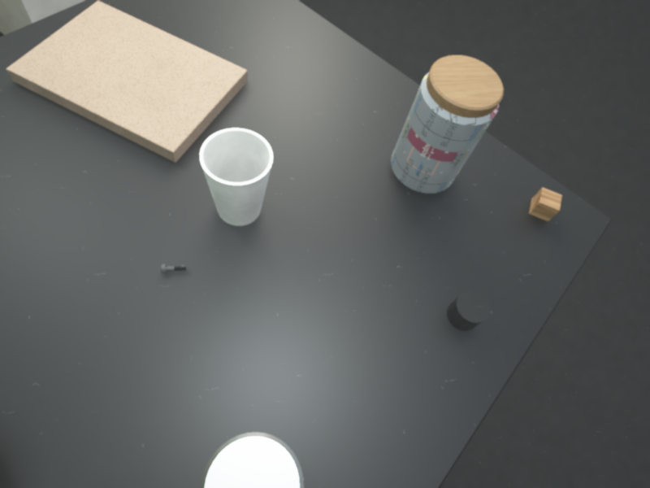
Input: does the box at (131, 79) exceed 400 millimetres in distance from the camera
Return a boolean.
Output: true
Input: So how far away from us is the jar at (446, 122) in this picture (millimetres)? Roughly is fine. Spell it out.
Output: four hundred seventy-eight millimetres
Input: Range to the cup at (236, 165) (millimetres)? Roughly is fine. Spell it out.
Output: five hundred fifteen millimetres
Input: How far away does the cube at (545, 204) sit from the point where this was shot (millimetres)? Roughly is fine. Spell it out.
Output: five hundred seventy-four millimetres
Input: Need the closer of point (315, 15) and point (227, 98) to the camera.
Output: point (227, 98)
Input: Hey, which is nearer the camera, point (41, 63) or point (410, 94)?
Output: point (41, 63)
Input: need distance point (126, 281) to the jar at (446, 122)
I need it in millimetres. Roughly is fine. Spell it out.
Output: three hundred seventy-four millimetres
